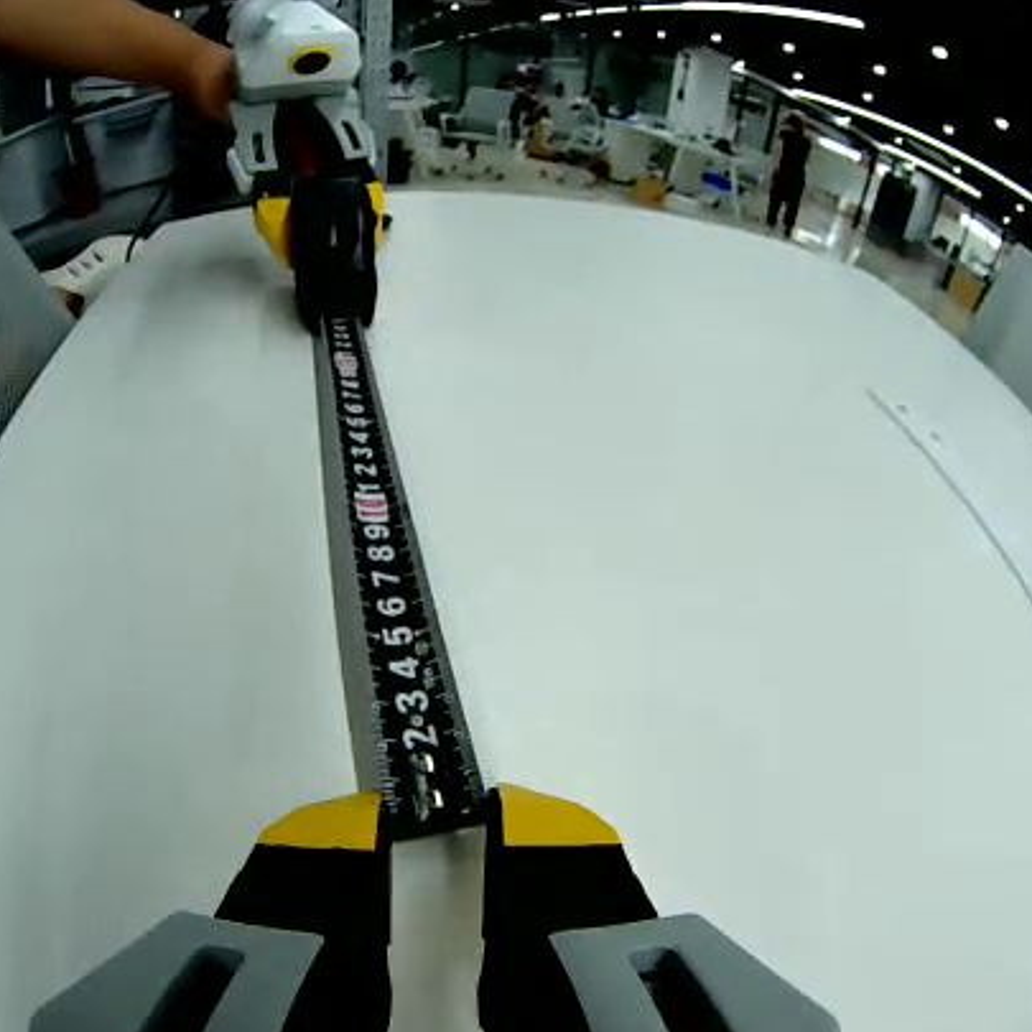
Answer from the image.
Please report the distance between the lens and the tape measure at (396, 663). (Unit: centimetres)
13.7
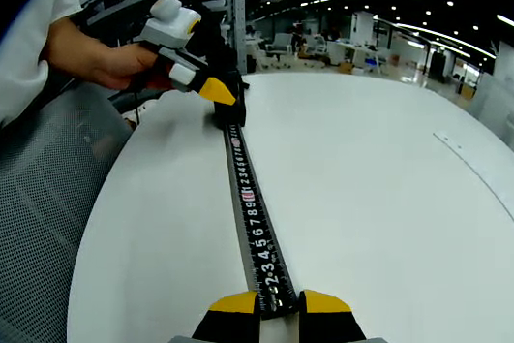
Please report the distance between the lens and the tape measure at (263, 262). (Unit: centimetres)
12.9
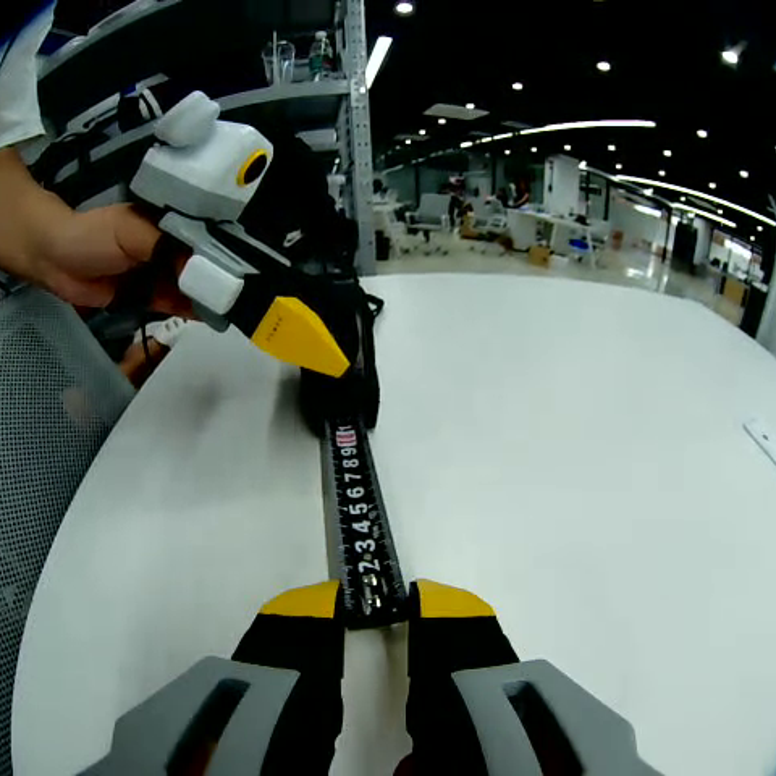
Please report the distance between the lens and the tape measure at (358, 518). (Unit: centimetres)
13.9
